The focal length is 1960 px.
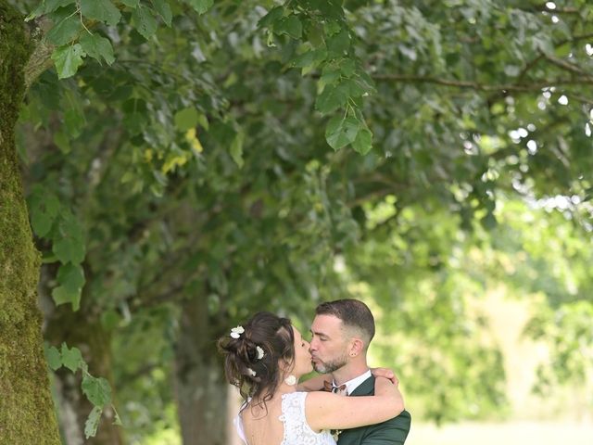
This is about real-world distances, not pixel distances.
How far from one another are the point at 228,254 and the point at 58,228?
24.1ft

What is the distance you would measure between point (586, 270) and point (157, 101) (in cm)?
1479

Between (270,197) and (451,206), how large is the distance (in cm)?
208

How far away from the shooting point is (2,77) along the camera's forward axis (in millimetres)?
7554

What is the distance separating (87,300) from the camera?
15.6 meters

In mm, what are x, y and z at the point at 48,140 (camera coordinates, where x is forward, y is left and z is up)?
(15064, 1906, 631)

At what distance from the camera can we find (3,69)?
24.9 feet

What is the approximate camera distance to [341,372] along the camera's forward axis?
7946 mm

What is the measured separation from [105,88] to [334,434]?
3.15 metres

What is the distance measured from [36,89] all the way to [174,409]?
21.4m

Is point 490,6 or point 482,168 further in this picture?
point 482,168

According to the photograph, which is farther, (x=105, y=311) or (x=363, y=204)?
(x=363, y=204)

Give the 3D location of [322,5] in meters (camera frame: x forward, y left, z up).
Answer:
(7.87, -0.11, 0.87)

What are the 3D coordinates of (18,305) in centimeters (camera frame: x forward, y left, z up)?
(739, 105, -31)

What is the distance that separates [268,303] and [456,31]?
6777mm

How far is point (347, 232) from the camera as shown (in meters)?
13.4

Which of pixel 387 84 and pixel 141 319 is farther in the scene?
pixel 141 319

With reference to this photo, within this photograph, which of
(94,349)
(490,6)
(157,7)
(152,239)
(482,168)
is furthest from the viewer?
(152,239)

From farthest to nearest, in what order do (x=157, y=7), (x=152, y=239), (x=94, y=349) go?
(x=152, y=239), (x=94, y=349), (x=157, y=7)

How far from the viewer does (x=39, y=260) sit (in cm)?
787

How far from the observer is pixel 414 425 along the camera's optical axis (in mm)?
60719

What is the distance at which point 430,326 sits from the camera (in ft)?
92.8

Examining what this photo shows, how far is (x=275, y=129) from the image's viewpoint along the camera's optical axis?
14.2 metres
